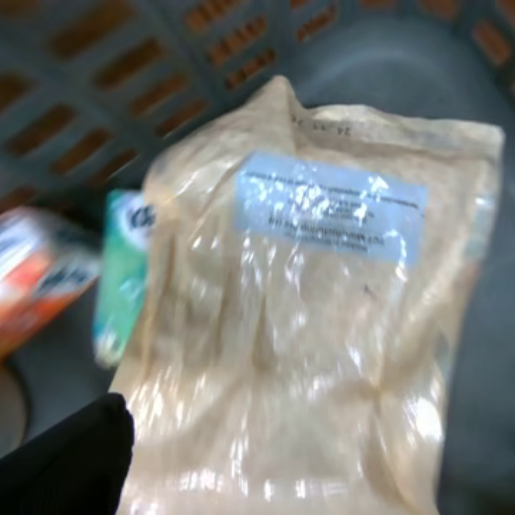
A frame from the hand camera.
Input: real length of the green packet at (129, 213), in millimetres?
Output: 73 mm
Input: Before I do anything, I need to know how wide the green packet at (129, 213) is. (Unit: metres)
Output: 0.019 m
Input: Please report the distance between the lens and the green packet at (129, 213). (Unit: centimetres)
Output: 19.0 cm
